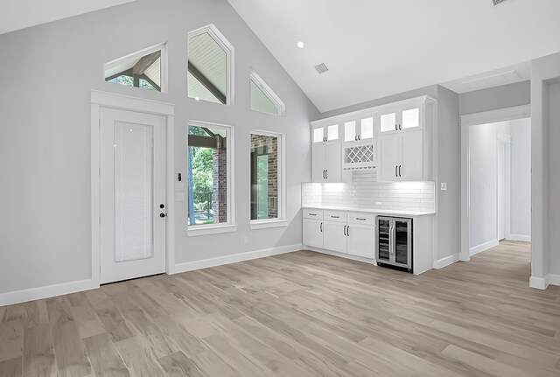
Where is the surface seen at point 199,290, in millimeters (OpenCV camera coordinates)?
(-1037, 1311, 4199)

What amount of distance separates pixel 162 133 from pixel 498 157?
23.2 feet

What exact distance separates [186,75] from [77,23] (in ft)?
5.03

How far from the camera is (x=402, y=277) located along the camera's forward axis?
4.76 meters

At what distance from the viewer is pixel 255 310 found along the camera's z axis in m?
3.55

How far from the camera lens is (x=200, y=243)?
208 inches

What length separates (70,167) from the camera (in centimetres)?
413

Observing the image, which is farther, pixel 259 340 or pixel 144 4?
pixel 144 4

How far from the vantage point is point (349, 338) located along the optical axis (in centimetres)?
288

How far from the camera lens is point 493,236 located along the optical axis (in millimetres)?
7105

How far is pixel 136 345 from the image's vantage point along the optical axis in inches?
110

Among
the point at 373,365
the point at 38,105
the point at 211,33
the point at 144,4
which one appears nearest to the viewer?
the point at 373,365

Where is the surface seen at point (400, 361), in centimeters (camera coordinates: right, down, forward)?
(91, 131, 249)

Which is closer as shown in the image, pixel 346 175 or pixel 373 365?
pixel 373 365

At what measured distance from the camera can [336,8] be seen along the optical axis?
193 inches

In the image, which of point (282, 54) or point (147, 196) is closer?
point (147, 196)

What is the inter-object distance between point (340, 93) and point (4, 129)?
5.25 m

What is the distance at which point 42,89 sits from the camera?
3.93m

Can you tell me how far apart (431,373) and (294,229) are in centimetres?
448

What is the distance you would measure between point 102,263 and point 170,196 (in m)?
1.28

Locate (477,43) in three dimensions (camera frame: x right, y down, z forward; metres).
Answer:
(2.68, -1.98, 4.46)

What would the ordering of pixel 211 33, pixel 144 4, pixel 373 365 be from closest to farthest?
pixel 373 365, pixel 144 4, pixel 211 33

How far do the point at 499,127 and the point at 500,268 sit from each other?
3.53 m
